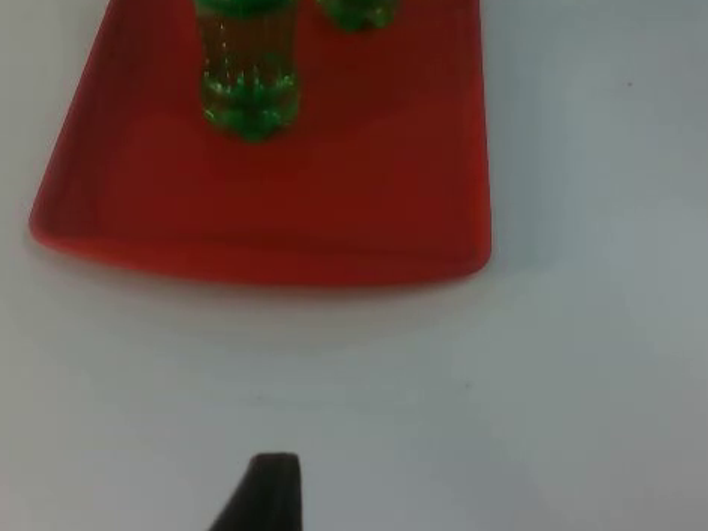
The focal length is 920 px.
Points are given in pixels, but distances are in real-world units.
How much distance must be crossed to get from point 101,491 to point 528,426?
0.666 ft

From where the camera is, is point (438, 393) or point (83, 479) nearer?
point (83, 479)

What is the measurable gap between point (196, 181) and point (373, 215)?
107 mm

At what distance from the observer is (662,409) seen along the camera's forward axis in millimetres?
461

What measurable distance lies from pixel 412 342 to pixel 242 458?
108 mm

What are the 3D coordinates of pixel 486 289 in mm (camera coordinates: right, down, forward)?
(72, 13, 504)

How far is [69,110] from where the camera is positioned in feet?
1.803

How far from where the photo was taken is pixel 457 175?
555mm

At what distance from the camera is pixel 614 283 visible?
51.1cm

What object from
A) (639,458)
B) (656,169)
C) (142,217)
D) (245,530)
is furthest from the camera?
(656,169)

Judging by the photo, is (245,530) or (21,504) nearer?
(245,530)

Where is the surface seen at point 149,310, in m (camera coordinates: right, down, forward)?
(-0.108, 0.024, 0.482)

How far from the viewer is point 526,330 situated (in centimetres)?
48.8

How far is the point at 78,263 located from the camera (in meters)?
0.501

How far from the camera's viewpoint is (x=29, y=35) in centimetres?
62.7

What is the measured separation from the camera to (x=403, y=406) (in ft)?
1.487

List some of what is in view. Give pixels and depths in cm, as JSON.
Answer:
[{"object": "tray", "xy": [143, 206], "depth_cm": 52.5}]

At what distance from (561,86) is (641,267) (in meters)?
0.157
